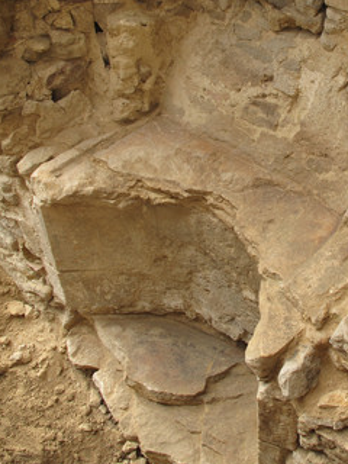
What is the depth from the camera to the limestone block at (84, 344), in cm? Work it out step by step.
Opposite edges: (84, 323), (84, 370)
Actual span across the view: about 26.7 cm
Span in pixels = 370 - 323 = 47 px
Focal length: about 720 px
Depth = focal length * actual span / span in pixels = 720 * 26.7 / 47 = 409.0 cm
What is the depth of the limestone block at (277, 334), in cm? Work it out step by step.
Opposite edges: (282, 285), (260, 379)
Actual span across the view: about 36.3 cm
Span in pixels = sqrt((282 - 260)^2 + (379 - 285)^2) = 97 px
Depth = focal length * actual span / span in pixels = 720 * 36.3 / 97 = 269.4 cm
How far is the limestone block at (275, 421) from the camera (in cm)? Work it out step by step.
Opposite edges: (275, 383), (278, 447)
Actual span across the view: about 25.2 cm
Span in pixels = sqrt((278 - 275)^2 + (447 - 383)^2) = 64 px
Depth = focal length * actual span / span in pixels = 720 * 25.2 / 64 = 283.5 cm
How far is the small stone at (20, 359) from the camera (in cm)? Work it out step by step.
Opposite edges: (9, 358), (31, 358)
Actual span across the view: about 12.3 cm
Span in pixels = 31 - 9 = 22 px
Depth = focal length * actual span / span in pixels = 720 * 12.3 / 22 = 402.5 cm
